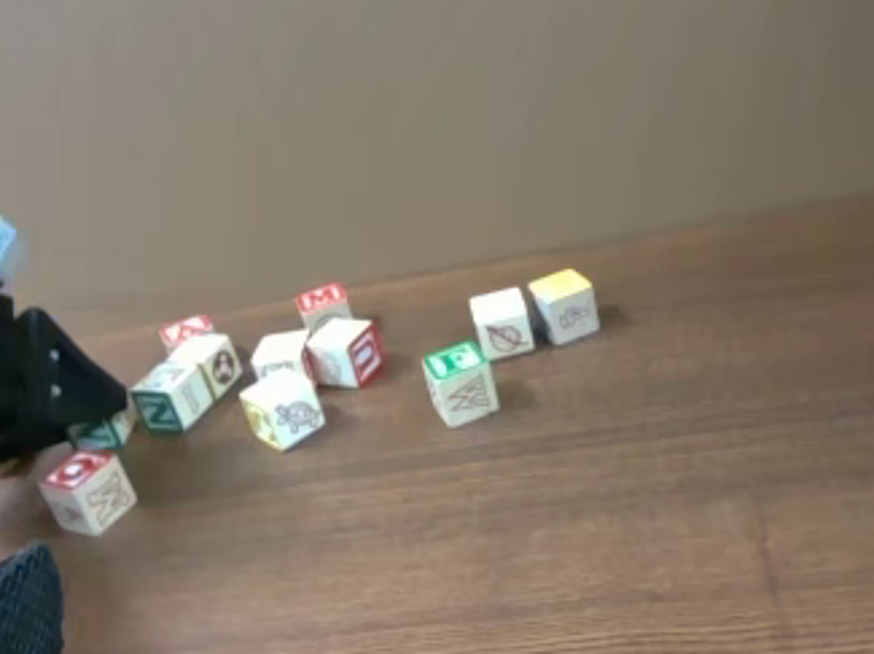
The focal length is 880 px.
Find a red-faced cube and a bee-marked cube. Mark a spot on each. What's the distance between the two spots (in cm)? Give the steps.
Red-faced cube: pixel (324, 305), depth ≈ 56.1 cm
Bee-marked cube: pixel (87, 485), depth ≈ 43.2 cm
Offset in the image plane ≈ 12.8 cm
Depth offset = 56.1 − 43.2 = 12.9 cm
Total distance = √(offset in the image plane² + depth offset²) = √(12.8² + 12.9²) = 18.2 cm
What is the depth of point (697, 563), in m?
0.34
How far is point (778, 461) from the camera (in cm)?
38.0
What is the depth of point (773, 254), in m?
0.56
